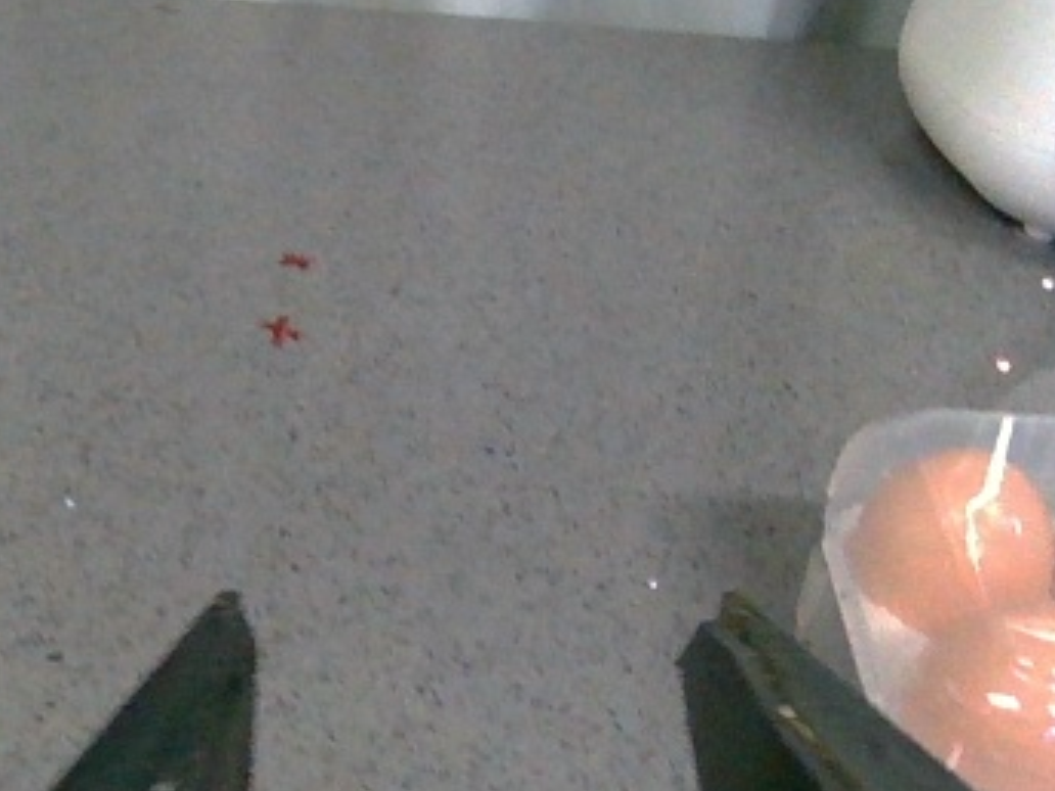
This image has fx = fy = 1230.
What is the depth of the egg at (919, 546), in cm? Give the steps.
Real span ≈ 4.3 cm
Edges: (850, 567), (1047, 510)
Apparent span = √((1047 - 850)² + (567 - 510)²) = 205 px
Depth = focal length · real span / apparent span = 1230 · 4.3 / 205 = 25.8 cm
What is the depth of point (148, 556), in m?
0.31
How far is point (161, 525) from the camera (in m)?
0.32
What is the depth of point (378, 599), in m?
0.31
